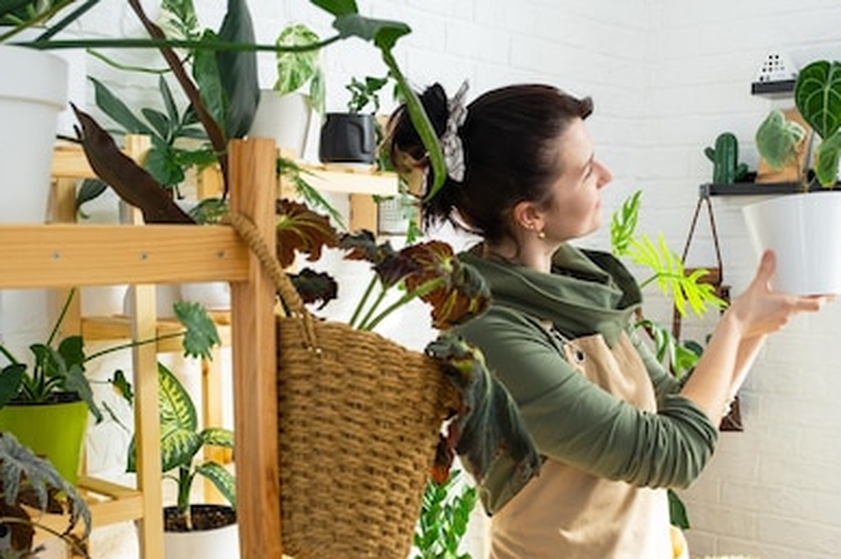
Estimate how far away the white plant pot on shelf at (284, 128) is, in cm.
158.5
